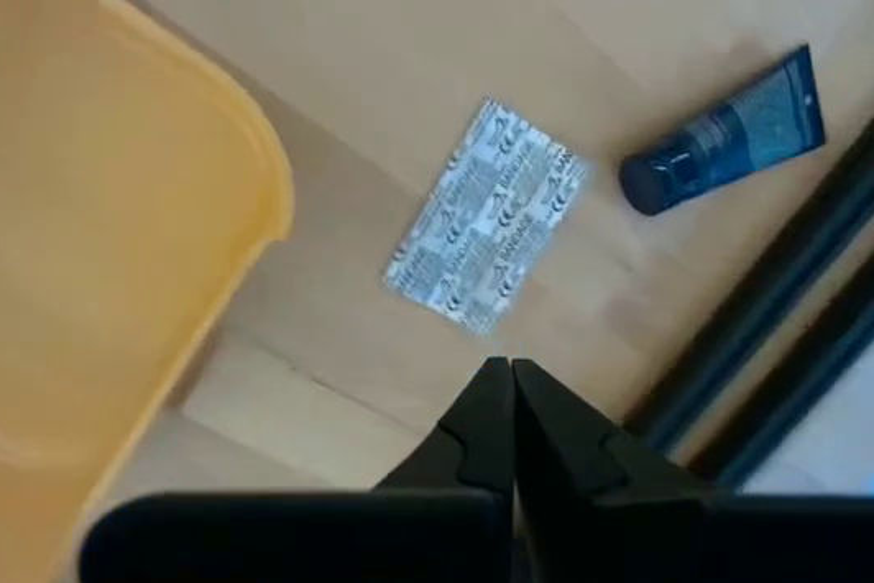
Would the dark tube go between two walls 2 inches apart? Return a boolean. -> true
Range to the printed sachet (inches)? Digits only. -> 9
